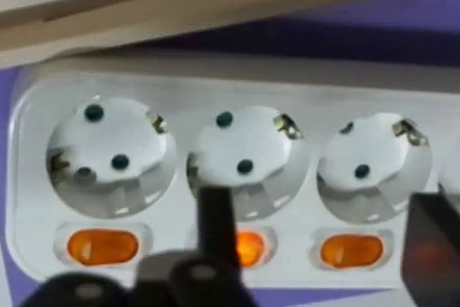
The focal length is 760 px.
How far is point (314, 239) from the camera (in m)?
0.251
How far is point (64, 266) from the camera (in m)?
0.237
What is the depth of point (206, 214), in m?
0.152
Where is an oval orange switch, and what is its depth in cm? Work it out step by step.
Pixel: (98, 246)
Opposite edges: (66, 247), (139, 247)
Apparent size = 139 - 66 = 73 px
True size ~ 2.2 cm
Depth = focal length * true size / apparent size = 760 * 2.2 / 73 = 22.9 cm
